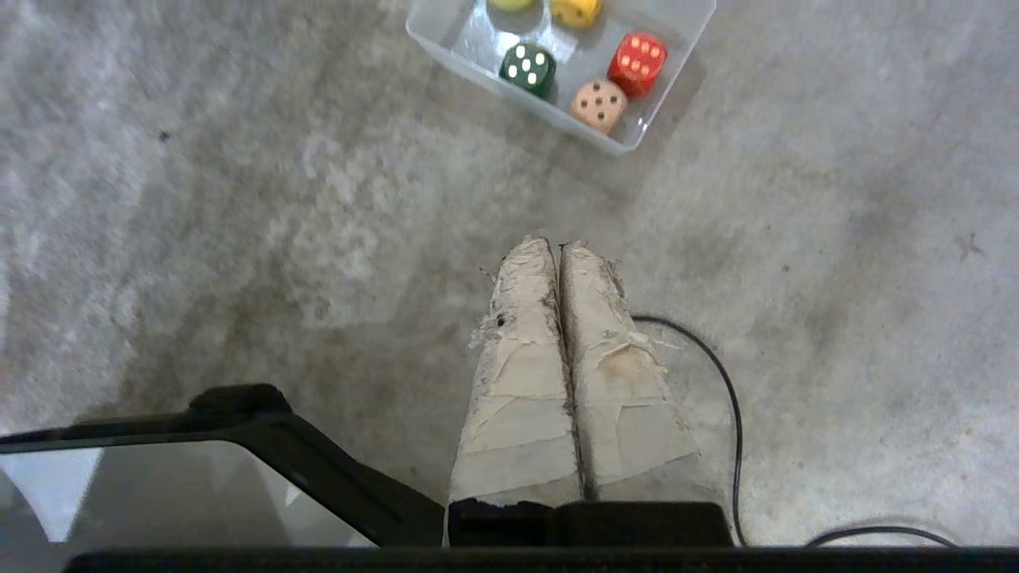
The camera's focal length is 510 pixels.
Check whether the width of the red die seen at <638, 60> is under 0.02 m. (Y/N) N
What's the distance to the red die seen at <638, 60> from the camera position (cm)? 52.1
